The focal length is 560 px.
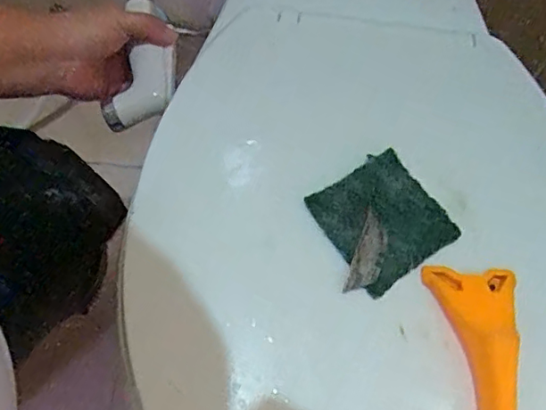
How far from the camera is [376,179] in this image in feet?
1.253

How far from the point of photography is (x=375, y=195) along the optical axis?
375 mm

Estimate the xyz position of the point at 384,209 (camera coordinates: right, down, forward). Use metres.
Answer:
(0.075, 0.003, 0.372)

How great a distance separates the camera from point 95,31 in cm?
45.2

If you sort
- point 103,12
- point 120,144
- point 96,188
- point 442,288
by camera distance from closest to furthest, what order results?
1. point 442,288
2. point 103,12
3. point 96,188
4. point 120,144

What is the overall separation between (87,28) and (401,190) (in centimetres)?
28.1

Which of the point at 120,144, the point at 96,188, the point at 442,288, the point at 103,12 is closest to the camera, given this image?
the point at 442,288

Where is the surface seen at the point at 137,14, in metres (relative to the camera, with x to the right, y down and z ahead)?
(-0.110, -0.155, 0.452)

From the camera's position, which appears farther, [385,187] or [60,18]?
[60,18]

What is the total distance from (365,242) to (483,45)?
22.3cm

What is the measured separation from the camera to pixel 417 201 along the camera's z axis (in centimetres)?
37.9

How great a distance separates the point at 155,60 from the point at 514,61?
0.971ft

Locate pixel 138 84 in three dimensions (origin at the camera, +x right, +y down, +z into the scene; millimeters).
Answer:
(-113, -102, 467)

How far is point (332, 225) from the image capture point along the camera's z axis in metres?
0.370

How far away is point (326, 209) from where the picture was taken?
0.373m

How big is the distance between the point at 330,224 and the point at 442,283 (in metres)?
0.082

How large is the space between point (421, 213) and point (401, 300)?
62 millimetres

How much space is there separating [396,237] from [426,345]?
0.071m

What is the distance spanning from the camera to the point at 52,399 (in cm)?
69.0

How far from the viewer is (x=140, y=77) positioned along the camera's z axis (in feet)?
1.523

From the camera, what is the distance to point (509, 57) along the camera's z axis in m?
0.461

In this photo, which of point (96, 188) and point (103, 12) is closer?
point (103, 12)

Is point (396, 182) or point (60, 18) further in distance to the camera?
point (60, 18)
